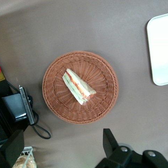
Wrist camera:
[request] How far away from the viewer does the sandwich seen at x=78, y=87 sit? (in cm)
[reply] 48.3 cm
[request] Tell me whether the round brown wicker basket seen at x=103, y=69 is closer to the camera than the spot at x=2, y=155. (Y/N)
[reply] N
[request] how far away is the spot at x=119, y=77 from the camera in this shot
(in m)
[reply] 0.566 m
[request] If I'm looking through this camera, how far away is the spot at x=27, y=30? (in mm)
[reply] 522 mm
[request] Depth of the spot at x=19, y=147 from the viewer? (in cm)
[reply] 13.0 cm
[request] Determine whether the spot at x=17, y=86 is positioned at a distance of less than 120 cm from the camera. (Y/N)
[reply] Y
